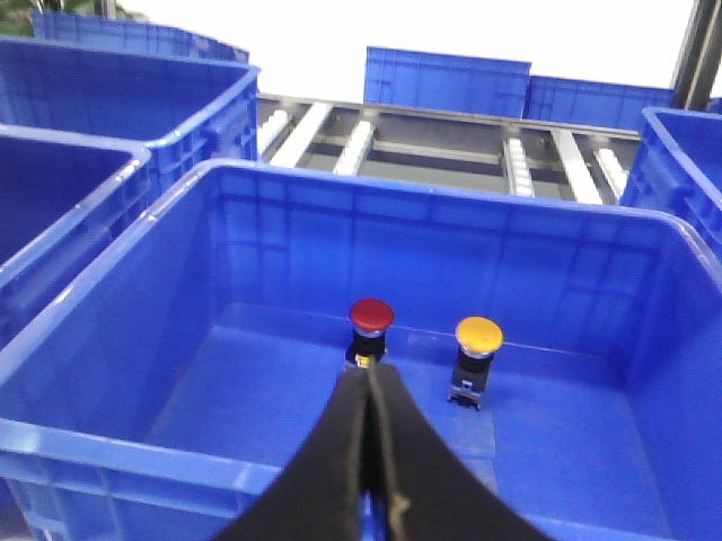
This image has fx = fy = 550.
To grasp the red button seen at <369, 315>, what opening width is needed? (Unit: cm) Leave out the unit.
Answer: 3.8
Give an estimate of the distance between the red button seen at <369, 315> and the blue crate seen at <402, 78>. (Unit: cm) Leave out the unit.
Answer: 114.8
